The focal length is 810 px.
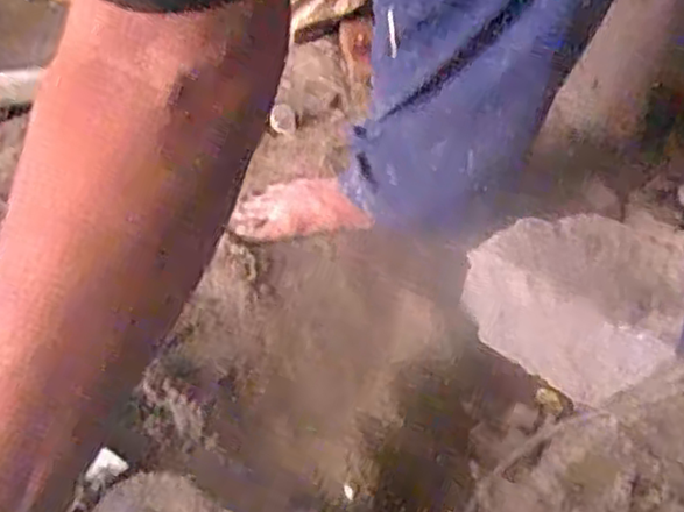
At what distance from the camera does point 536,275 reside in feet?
2.233

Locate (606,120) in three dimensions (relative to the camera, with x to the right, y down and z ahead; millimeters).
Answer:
(338, -173, 1036)

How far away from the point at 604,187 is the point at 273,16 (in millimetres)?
774

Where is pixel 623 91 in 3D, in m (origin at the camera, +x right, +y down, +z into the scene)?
(0.359, -0.210, 1.032)

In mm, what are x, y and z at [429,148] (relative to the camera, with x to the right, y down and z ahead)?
(88, -108, 814)

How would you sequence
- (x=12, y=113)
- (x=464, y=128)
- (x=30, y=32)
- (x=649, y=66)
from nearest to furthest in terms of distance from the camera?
(x=464, y=128) → (x=649, y=66) → (x=12, y=113) → (x=30, y=32)

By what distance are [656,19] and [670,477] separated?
79.3 cm

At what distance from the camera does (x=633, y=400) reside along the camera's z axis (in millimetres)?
346

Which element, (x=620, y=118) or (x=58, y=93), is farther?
(x=620, y=118)

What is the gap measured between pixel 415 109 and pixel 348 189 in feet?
0.383

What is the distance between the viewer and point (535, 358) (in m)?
0.686

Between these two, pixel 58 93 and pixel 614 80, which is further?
pixel 614 80

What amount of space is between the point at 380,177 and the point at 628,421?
53.1cm

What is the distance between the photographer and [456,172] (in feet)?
2.660

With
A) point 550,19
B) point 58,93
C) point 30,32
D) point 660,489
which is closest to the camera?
point 58,93

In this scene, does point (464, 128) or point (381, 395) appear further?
point (464, 128)

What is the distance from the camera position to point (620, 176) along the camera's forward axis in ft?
3.335

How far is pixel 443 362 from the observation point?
70.7 cm

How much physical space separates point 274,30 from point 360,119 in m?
0.531

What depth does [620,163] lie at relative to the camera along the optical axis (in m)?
1.017

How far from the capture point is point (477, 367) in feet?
2.342

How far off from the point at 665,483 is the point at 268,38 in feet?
0.888

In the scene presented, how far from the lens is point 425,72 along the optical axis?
78.0 cm
